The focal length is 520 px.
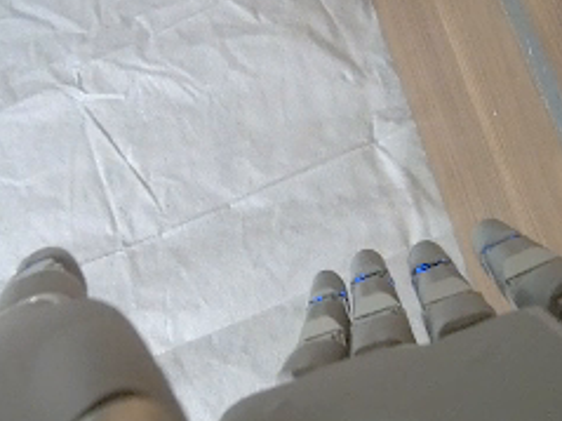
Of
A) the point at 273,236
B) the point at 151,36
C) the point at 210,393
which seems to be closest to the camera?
the point at 210,393

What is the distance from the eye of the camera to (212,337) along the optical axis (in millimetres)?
521

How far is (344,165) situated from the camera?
0.56 m

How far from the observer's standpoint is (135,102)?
1.920ft

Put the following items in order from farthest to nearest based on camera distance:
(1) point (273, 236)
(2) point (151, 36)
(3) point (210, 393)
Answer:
(2) point (151, 36) → (1) point (273, 236) → (3) point (210, 393)

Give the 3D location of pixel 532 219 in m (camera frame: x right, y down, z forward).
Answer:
(0.159, 0.006, 0.347)

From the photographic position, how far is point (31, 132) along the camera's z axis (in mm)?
592

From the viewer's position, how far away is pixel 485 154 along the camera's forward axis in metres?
0.39

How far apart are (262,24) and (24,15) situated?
308 mm

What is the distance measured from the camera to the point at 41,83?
23.77 inches

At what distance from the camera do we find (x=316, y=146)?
565 millimetres

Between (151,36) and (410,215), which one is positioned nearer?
(410,215)

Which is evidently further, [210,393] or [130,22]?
[130,22]

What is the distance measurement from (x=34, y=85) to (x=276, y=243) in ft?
1.12

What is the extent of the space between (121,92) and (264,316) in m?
0.29

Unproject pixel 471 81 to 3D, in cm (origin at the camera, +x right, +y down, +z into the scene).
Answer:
(13.1, -8.3, 37.8)

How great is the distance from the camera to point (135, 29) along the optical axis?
0.60 metres

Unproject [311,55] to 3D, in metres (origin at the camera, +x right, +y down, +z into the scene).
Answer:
(0.031, -0.156, 0.580)

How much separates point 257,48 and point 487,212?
299 mm

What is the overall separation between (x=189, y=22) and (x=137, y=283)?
27.7cm

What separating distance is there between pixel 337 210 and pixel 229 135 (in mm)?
141

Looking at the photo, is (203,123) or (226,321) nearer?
(226,321)

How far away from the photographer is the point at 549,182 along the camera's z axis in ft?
1.01
